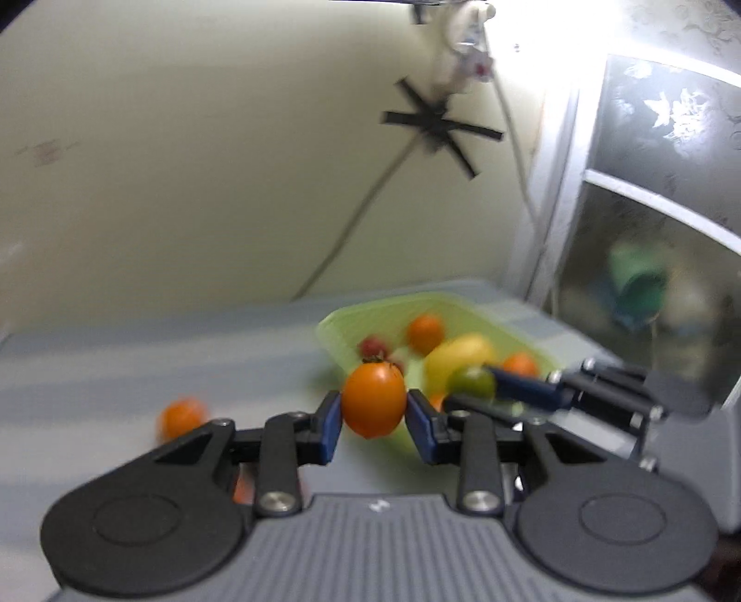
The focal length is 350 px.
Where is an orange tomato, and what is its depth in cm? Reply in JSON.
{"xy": [374, 399], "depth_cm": 13.6}
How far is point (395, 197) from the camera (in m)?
0.466
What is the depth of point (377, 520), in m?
0.056
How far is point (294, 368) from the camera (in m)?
0.320
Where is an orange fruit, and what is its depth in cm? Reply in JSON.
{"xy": [181, 417], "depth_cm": 20.3}
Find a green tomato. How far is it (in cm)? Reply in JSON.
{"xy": [472, 384], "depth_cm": 18.4}
